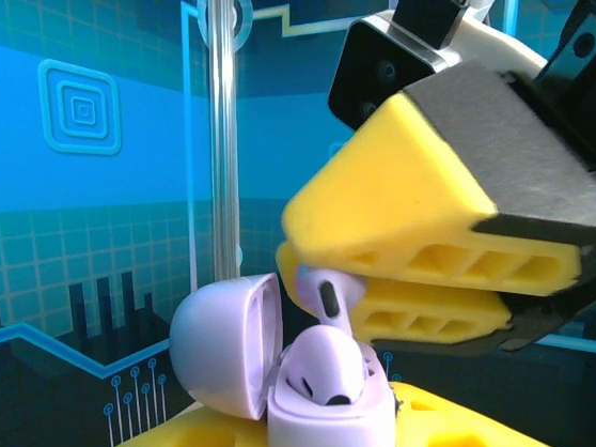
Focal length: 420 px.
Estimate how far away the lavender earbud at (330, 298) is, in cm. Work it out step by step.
True size ≈ 1.3 cm
Endpoints: (295, 288), (354, 306)
Size in pixels = √((354 − 295)² + (306 − 288)²) = 62 px
Depth = focal length × true size ÷ size in pixels = 420 × 1.3 ÷ 62 = 8.8 cm
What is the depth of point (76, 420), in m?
0.600
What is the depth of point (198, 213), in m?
0.792
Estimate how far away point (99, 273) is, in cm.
61.6
